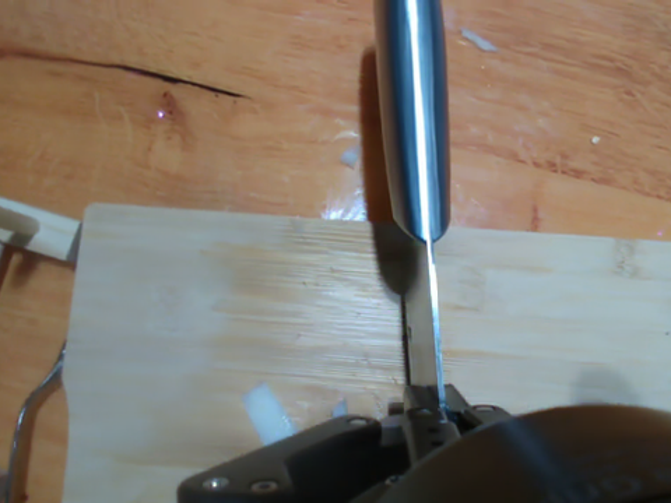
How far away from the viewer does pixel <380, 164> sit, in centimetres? 30.1 centimetres
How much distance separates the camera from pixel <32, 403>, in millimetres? 290 millimetres
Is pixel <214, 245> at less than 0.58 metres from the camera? yep
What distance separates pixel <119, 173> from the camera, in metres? 0.306 metres
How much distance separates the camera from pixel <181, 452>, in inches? 10.5 inches
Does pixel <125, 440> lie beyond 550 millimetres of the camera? nope
